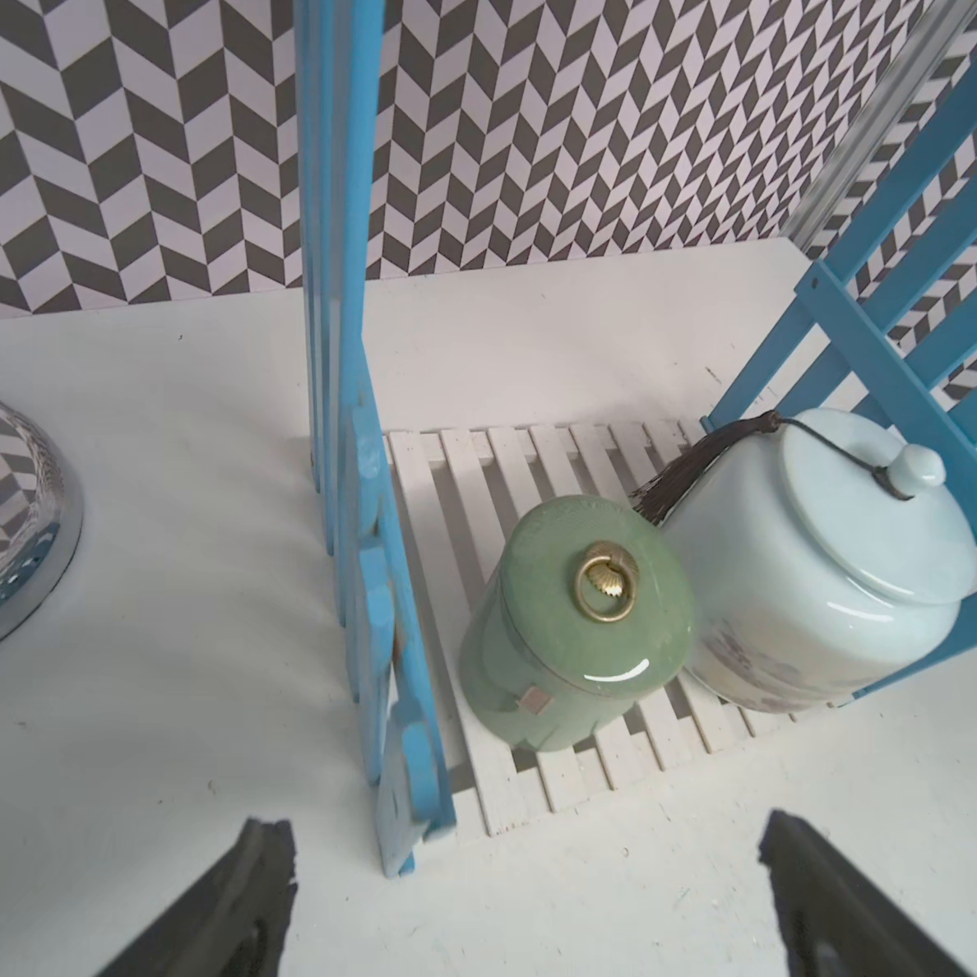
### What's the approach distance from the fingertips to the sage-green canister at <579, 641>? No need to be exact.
Looks like 10 cm.

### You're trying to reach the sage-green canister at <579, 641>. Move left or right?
Confirmed: right.

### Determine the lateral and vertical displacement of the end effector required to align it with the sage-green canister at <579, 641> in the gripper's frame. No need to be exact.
It's 3 cm right and 4 cm down in the gripper's frame.

